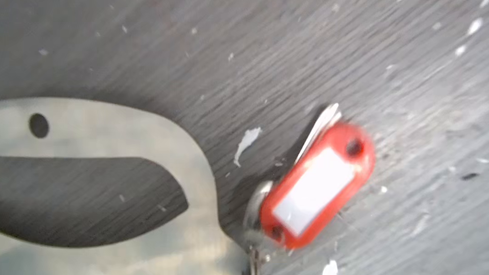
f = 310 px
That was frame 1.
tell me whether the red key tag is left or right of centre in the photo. right
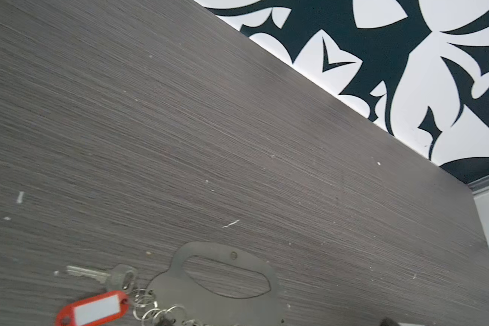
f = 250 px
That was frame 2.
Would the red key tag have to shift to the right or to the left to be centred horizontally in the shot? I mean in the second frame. right
